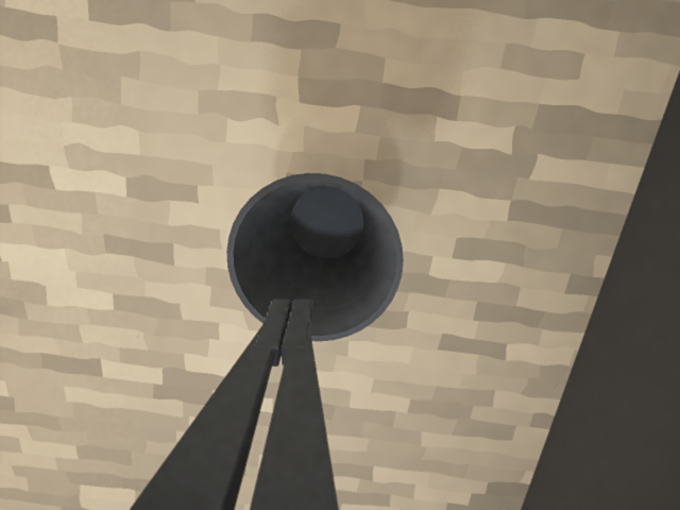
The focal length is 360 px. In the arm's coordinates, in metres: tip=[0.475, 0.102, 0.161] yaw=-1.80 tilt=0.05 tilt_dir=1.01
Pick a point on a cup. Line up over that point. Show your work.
Cup: at (317, 252)
Spot straight below the gripper: (317, 238)
Gap right in the picture ≈ 0.000 m
Gap up in the picture ≈ -0.009 m
Picture right, in the arm's axes = (cos(yaw), sin(yaw)) = (cos(-1.80), sin(-1.80)) = (-0.227, -0.974)
Picture up, in the arm's axes = (-sin(yaw), cos(yaw)) = (0.974, -0.227)
Move = gap right × picture right + gap up × picture up = 0.000 × (-0.227, -0.974) + (-0.009) × (0.974, -0.227) = (-0.009, 0.002) m
Goal = tip + move = (0.475, 0.102) + (-0.009, 0.002) = (0.466, 0.104) m
Distance to move = √((-0.009)² + 0.002²) = 0.009 m
Lined up to begin with (within 0.02 m)? 0.009 < 0.02, so yes
